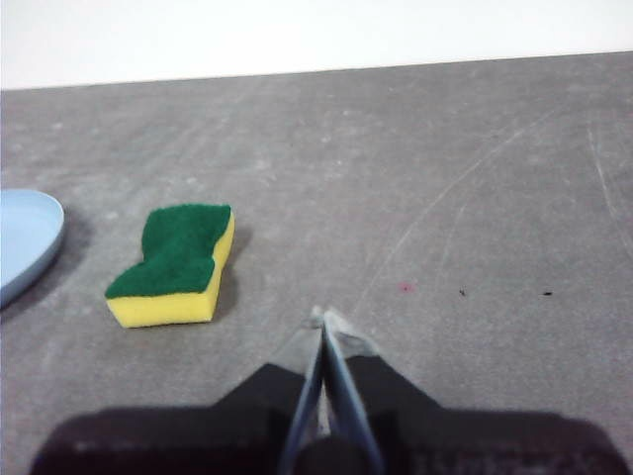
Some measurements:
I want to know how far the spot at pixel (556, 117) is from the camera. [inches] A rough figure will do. ~20 in
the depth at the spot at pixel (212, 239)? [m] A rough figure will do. ~0.33 m
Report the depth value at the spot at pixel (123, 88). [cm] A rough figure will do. ~77 cm
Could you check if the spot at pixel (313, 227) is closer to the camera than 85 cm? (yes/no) Yes
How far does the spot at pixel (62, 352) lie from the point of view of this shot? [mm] ~289 mm
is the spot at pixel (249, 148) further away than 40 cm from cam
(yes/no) Yes
